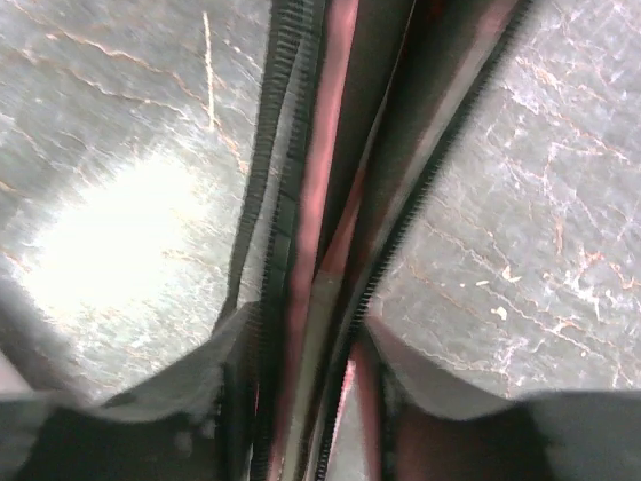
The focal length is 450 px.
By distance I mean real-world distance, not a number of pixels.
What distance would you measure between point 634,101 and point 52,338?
391mm

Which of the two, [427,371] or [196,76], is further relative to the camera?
[196,76]

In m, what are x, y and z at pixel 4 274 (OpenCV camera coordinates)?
(-0.177, 0.019, 0.244)

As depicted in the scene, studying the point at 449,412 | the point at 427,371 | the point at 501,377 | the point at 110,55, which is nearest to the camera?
the point at 449,412

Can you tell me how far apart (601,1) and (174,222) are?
0.31 m

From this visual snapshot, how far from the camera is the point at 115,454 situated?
0.148 feet

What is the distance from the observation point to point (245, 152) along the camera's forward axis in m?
0.26

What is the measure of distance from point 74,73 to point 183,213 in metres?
0.10

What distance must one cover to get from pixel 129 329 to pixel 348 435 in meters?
0.14

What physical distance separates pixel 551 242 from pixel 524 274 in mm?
27

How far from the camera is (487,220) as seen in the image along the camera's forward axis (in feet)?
0.93

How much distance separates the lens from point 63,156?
0.25m

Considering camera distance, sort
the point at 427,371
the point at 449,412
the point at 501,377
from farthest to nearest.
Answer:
the point at 501,377
the point at 427,371
the point at 449,412

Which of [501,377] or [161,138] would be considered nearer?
[161,138]

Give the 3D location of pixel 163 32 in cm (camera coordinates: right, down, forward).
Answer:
(-9.1, -12.0, 25.8)

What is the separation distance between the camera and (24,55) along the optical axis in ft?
0.81

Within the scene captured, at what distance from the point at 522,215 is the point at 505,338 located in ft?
0.26

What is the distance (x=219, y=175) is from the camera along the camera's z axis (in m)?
0.26

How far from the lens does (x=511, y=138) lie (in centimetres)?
28.6

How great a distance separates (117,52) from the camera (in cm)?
25.4

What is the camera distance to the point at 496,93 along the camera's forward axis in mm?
285

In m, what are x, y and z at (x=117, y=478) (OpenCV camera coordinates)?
(-0.022, 0.025, 0.046)

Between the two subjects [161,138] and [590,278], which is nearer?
[161,138]
